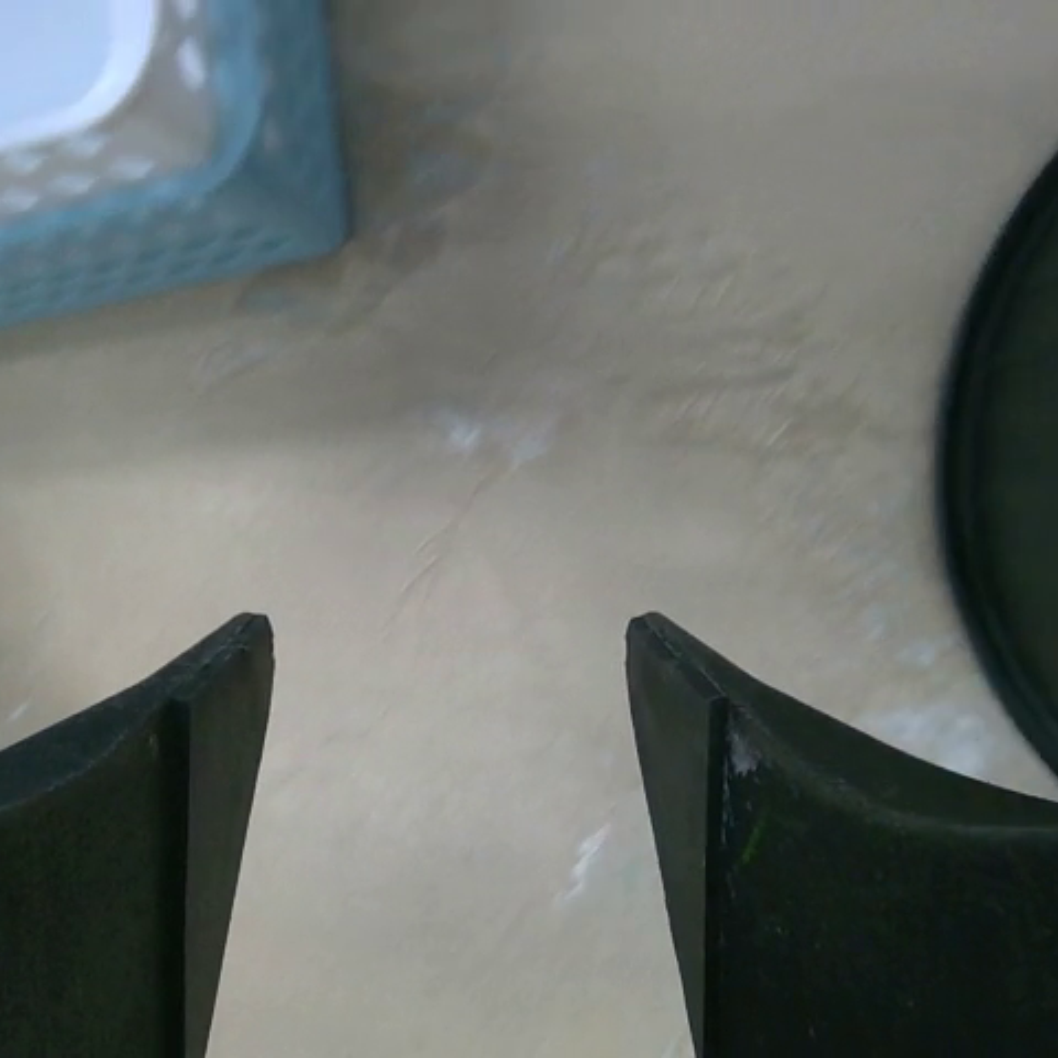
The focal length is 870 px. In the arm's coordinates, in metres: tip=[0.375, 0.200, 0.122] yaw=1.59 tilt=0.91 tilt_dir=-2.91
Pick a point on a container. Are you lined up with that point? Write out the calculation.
Container: at (232, 210)
Where the gripper would land, going straight down: (551, 589)
Gap right in the image ≈ -0.065 m
Gap up in the image ≈ 0.095 m
Image right, in the arm's axes = (cos(yaw), sin(yaw)) = (cos(1.59), sin(1.59)) = (-0.019, 1.000)
Image up, in the arm's axes = (-sin(yaw), cos(yaw)) = (-1.000, -0.019)
Move = gap right · image right + gap up · image up = -0.065 · (-0.019, 1.000) + 0.095 · (-1.000, -0.019) = (-0.094, -0.067) m
Goal = tip + move = (0.375, 0.200) + (-0.094, -0.067) = (0.281, 0.133) m
Distance to move = √((-0.094)² + (-0.067)²) = 0.115 m
Lined up (within 0.02 m)? 0.115 ≥ 0.02, so no
